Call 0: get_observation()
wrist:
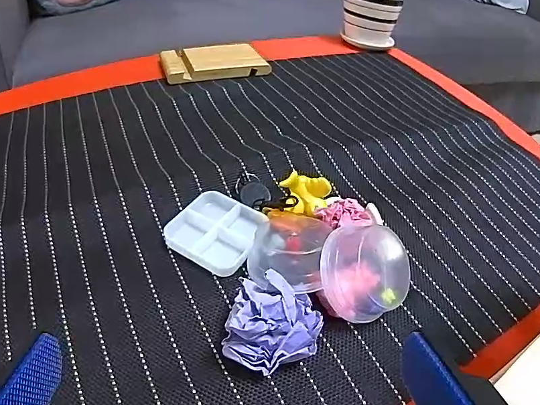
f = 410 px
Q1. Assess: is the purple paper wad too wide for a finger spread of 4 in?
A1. no

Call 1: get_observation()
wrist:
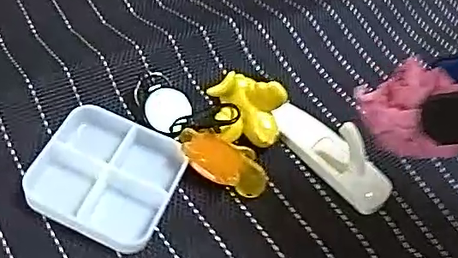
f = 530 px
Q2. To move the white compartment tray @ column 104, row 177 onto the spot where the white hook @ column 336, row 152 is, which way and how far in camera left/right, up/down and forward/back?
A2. 4.3 in to the right, 0.4 in up and 1.0 in forward

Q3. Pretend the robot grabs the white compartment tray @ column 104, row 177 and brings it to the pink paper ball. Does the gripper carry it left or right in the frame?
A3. right

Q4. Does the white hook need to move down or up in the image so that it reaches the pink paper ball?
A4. up

